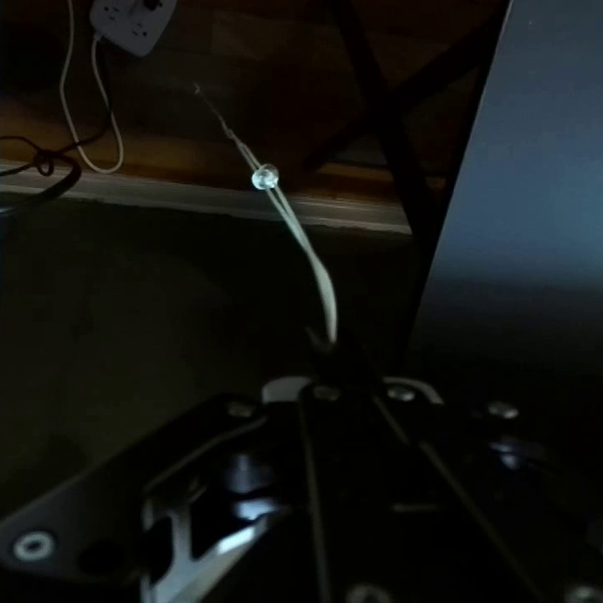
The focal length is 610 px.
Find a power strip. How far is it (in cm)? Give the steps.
Location: (126, 32)
Edges: (95, 28), (163, 28)
Apparent size = 163 - 95 = 68 px
Physical size ≈ 9.8 cm
Distance = focal length * physical size / apparent size = 610 * 9.8 / 68 = 87.9 cm
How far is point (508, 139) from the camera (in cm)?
35.1
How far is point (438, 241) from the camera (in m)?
0.372
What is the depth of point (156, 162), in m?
0.994
